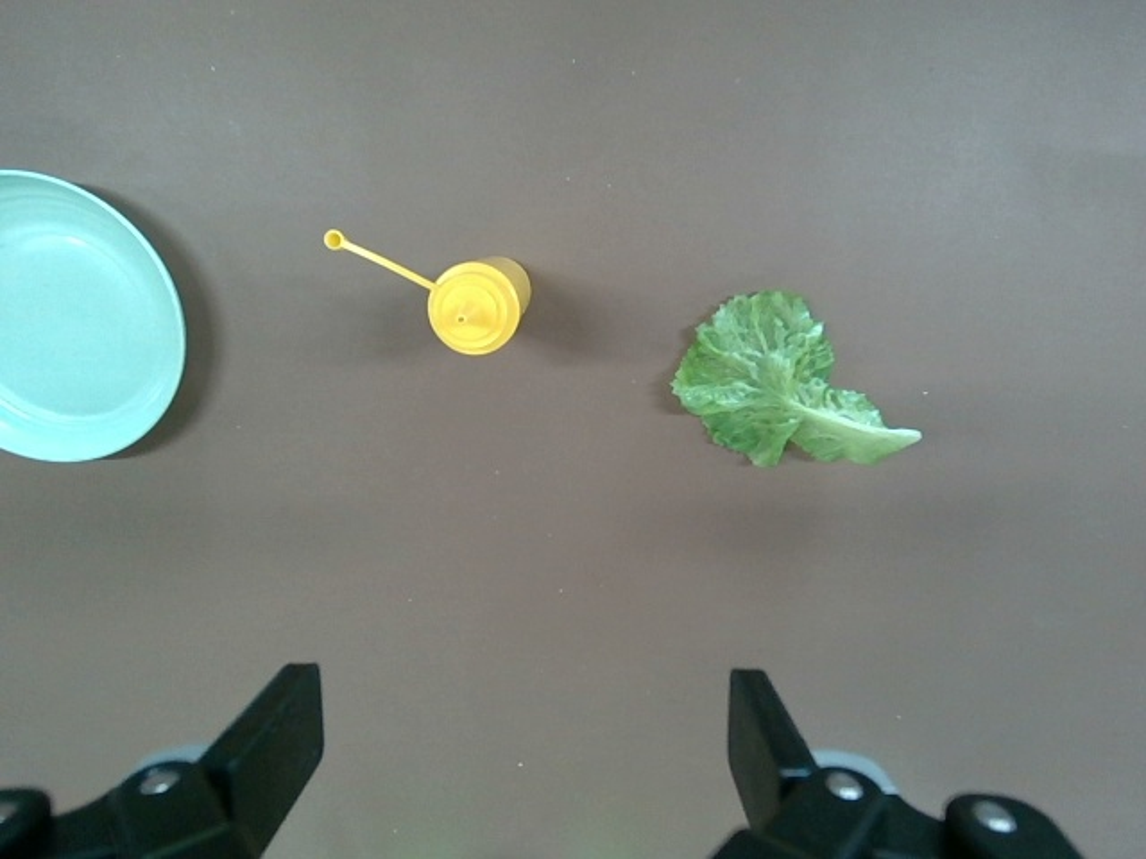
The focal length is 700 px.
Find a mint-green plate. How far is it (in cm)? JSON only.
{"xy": [70, 319], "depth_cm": 48.9}
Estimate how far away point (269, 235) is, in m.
0.481
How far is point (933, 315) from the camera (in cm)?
49.8
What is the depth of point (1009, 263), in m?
0.489
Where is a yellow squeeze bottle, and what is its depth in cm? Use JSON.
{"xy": [471, 303], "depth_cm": 34.5}
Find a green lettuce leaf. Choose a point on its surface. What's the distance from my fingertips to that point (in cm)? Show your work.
Where the fingertips would meet: pixel (531, 684), depth ≈ 16.4 cm
Green lettuce leaf: pixel (781, 383), depth ≈ 48.8 cm
Forward = object depth − fingertip depth = 48.8 − 16.4 = 32.4 cm
Right of the fingertips ≈ 15.5 cm
Down from the fingertips ≈ -9.4 cm
Distance = √(forward² + right² + down²) = √(32.4² + 15.5² + (-9.4)²) = 37.1 cm
